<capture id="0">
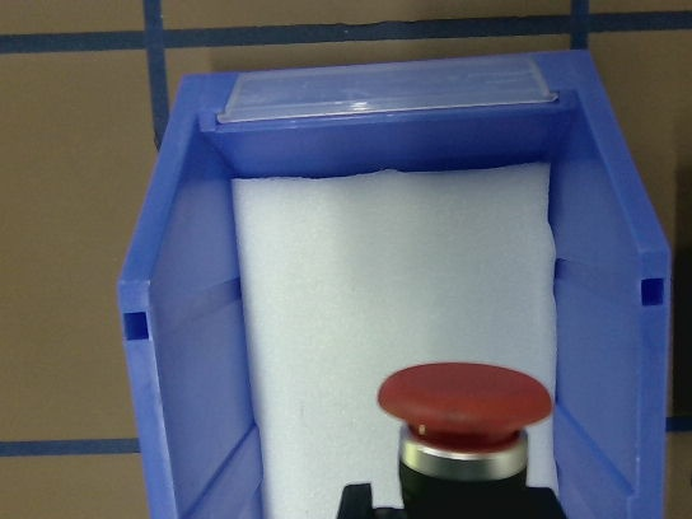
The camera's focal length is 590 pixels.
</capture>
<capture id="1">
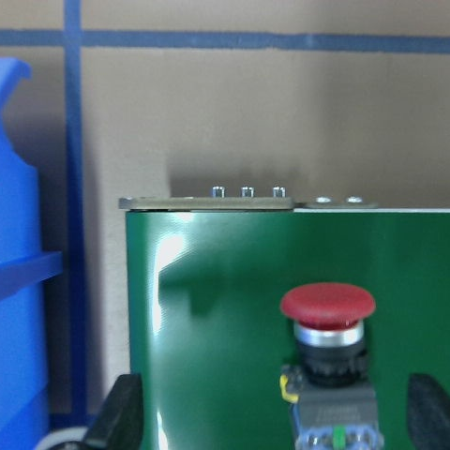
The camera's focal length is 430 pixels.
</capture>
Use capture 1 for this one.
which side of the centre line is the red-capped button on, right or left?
right

